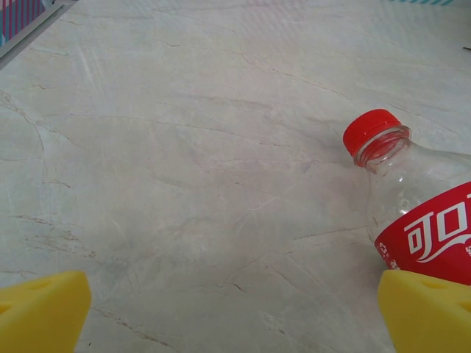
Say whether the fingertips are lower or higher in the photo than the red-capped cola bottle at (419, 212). Lower
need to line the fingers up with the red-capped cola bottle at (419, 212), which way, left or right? Right
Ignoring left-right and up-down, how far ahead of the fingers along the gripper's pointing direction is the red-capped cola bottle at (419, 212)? Approximately 2.7 centimeters
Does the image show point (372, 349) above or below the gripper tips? Below
